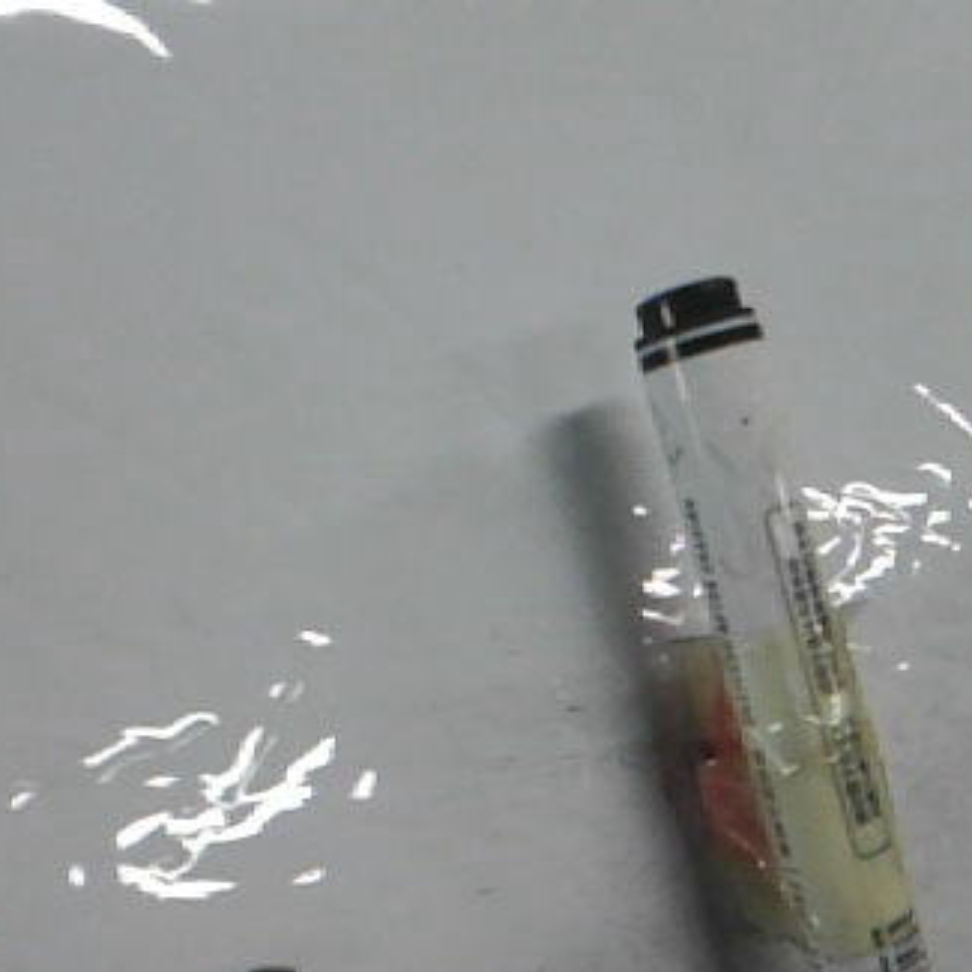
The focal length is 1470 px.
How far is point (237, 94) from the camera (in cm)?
17.6
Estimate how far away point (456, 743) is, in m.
0.183
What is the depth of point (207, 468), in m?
0.169
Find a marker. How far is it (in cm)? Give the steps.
Position in the image: (809, 806)
Edge pixels: (682, 287), (833, 958)
Apparent size = √((833 - 682)² + (958 - 287)²) = 688 px
Actual size ≈ 8.5 cm
Distance from the camera = focal length × actual size / apparent size = 1470 × 8.5 / 688 = 18.2 cm
